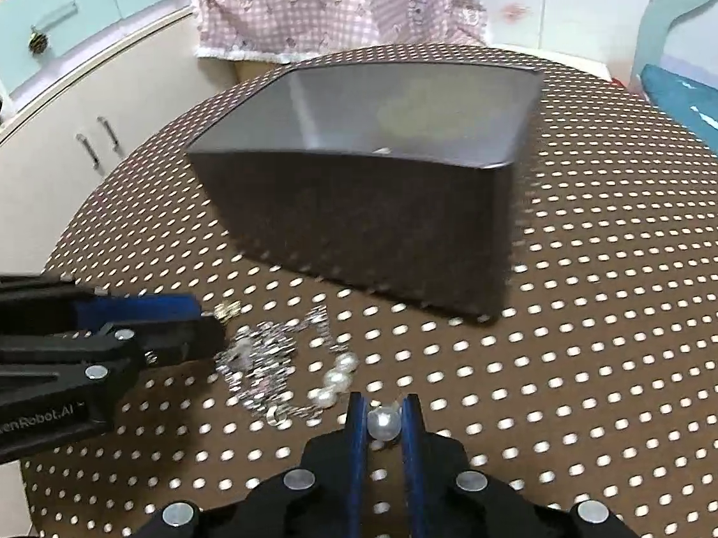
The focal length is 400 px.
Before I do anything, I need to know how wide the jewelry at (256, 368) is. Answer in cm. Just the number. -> 4.9
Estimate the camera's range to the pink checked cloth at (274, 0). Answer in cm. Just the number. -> 74.8
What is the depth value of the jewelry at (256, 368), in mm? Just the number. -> 160
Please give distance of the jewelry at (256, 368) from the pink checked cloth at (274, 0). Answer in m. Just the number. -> 1.023
